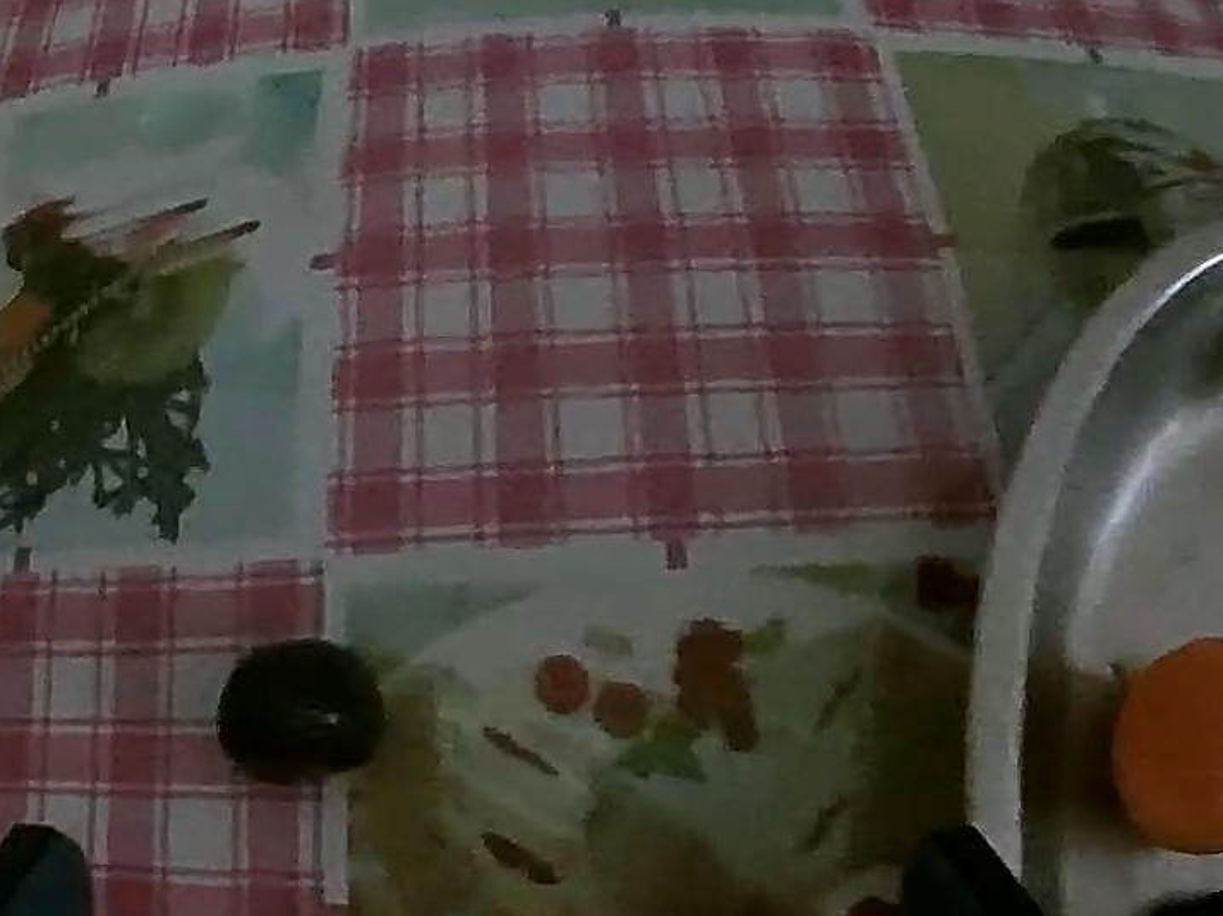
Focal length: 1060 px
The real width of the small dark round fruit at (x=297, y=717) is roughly 2.6 cm.
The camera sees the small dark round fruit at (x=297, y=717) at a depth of 16.1 cm.
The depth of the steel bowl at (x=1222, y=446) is 17.8 cm.
